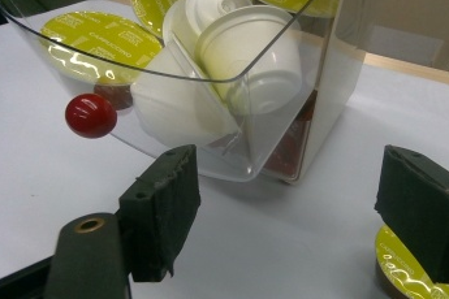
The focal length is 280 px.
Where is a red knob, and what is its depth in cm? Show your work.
Position in the image: (90, 116)
Endpoints: (91, 94), (91, 138)
Span in pixels = 138 - 94 = 44 px
True span: about 1.7 cm
Distance from the camera = focal length * true span / span in pixels = 280 * 1.7 / 44 = 10.8 cm
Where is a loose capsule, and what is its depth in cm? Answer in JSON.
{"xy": [404, 265], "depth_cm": 15.7}
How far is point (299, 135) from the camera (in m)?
0.187
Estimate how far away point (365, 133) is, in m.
0.297
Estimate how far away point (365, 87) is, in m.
0.363
